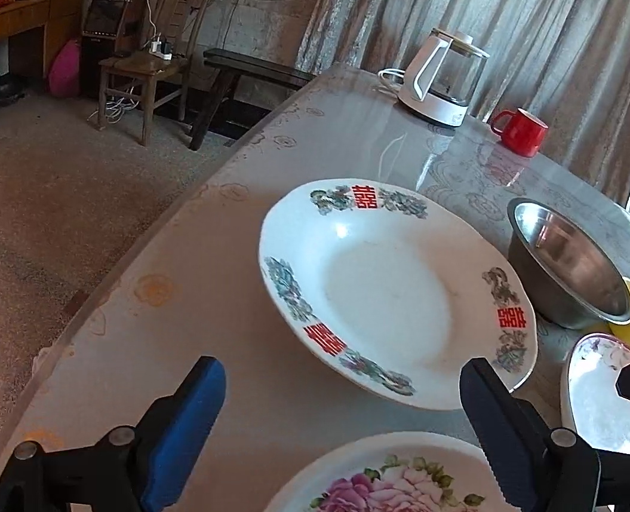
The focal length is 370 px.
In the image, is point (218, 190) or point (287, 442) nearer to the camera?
point (287, 442)

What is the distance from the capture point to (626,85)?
3.886 feet

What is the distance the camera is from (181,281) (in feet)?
0.715

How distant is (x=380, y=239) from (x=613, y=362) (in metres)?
0.240

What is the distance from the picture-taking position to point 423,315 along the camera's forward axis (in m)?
0.249

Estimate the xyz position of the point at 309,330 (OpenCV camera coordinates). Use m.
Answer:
(-0.003, 0.036, 0.176)

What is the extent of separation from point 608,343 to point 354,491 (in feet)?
0.848

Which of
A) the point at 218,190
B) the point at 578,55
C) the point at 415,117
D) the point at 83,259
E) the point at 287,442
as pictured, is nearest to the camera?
the point at 287,442

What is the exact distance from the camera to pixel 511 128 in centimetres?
66.5

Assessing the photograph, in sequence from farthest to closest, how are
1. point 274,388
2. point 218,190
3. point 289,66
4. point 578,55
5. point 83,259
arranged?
1. point 289,66
2. point 578,55
3. point 83,259
4. point 218,190
5. point 274,388

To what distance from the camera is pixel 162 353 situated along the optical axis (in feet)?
0.591

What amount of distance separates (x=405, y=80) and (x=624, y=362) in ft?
1.706

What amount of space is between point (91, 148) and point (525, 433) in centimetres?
206.5

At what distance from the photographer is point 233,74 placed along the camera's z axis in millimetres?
1735

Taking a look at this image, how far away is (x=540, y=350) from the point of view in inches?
10.17

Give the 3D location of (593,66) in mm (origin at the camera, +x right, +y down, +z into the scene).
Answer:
(1365, -966, 1256)

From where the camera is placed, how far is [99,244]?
48.30 inches

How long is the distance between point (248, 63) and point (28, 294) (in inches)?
59.01

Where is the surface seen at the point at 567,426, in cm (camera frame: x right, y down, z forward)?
(16.4, 11.3, 18.0)

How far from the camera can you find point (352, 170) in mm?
382

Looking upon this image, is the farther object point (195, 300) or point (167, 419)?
point (195, 300)

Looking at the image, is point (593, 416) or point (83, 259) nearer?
point (593, 416)

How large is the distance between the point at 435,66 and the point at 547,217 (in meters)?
0.349
